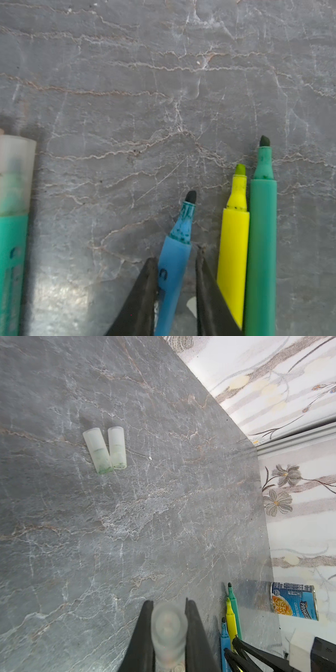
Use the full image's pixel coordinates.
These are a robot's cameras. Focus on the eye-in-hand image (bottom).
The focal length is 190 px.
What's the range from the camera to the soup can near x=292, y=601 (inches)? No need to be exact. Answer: 21
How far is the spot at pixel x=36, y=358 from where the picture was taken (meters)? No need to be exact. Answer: 0.14
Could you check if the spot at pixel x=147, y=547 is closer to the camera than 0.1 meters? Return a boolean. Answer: False
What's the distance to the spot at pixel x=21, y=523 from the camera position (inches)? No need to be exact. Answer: 5
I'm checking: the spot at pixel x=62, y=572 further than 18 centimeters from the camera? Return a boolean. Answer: False
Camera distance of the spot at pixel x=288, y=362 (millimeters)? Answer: 405
